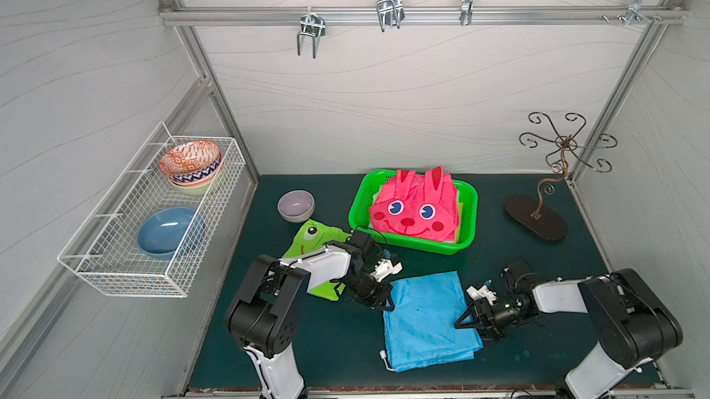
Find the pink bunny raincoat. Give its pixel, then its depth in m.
(425, 206), 1.036 m
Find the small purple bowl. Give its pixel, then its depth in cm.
(295, 206), 110.6 cm
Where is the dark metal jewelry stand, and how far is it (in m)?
(526, 215), 1.106 m
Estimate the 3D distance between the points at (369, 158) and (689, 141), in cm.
89.4
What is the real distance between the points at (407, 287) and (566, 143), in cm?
56.7
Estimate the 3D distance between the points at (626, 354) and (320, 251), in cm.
51.8
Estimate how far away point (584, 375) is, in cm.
61.5
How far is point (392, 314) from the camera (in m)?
0.885
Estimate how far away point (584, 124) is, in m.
0.906
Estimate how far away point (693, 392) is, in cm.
78.9
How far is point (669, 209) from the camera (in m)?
0.834
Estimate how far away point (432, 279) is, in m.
0.944
